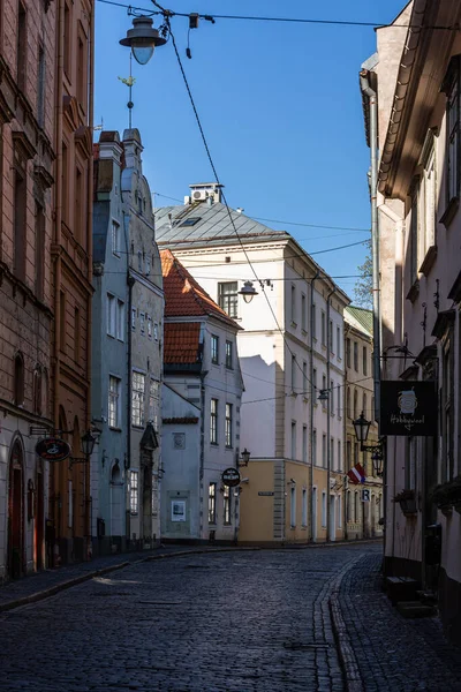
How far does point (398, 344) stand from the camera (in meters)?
24.6

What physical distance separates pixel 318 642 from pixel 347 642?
2.18ft

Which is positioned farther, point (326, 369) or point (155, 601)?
point (326, 369)

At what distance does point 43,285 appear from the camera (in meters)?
27.9

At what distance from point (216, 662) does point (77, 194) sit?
2421 centimetres

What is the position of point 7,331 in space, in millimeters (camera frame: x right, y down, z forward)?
(-3960, -256, 23906)

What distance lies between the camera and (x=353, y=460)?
76.2 metres

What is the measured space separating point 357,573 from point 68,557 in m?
7.60

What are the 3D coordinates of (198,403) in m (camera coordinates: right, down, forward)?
(-1.23, 2.22, 52.44)

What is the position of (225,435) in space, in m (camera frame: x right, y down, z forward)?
(-0.21, 3.69, 55.69)

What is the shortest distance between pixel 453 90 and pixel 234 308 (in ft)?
156

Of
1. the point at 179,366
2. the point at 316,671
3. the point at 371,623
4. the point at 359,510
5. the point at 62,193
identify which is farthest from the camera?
the point at 359,510

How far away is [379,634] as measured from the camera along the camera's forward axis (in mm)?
14141

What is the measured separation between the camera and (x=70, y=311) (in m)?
33.0

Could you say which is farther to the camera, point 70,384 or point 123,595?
point 70,384

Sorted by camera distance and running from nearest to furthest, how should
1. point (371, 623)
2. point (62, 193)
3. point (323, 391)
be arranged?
1. point (371, 623)
2. point (62, 193)
3. point (323, 391)

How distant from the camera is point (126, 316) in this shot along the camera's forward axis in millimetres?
43000

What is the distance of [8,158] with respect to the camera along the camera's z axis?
24.3m

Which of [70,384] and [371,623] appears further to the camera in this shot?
[70,384]

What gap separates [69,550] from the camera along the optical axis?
3219 centimetres

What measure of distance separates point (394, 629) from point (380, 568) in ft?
47.7

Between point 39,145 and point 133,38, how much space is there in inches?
309

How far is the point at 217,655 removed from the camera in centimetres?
1255
